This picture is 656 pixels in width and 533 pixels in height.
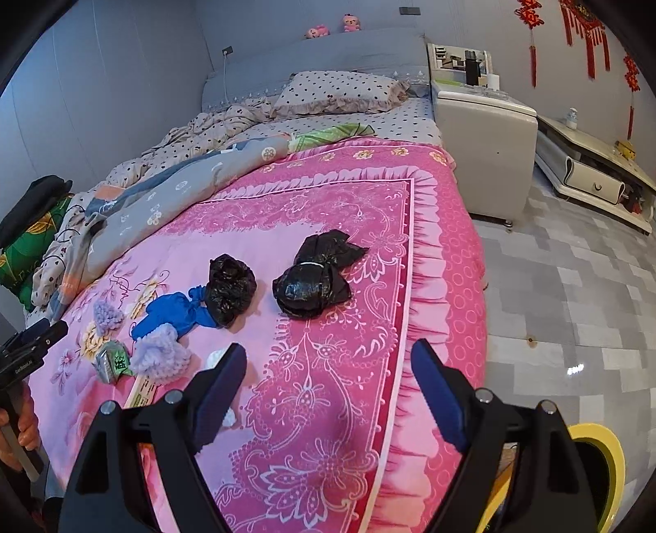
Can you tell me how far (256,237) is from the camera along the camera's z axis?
39.8cm

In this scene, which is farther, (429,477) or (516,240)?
(516,240)

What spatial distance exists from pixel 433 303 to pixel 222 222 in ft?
1.38

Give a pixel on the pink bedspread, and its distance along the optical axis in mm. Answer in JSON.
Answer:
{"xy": [328, 409], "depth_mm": 190}

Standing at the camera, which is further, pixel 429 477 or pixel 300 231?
pixel 300 231

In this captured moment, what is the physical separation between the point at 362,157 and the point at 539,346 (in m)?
0.83

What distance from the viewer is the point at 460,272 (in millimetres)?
265

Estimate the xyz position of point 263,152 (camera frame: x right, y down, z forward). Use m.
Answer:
(-0.183, -0.362, 0.636)

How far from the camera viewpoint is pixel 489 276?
852 mm

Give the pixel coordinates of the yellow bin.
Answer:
(598, 452)

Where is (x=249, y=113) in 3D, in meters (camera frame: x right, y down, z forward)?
(-0.515, -1.091, 1.339)

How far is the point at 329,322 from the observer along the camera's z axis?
0.25 metres

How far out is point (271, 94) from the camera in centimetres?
154.2

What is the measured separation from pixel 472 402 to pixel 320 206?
1.268 ft

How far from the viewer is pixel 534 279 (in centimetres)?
78.9

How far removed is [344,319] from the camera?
0.25m

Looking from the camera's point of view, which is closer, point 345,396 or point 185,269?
point 345,396

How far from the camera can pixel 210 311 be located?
275mm

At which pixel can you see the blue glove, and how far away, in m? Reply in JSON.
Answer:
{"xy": [172, 313], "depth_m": 0.292}

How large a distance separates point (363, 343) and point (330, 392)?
0.183ft
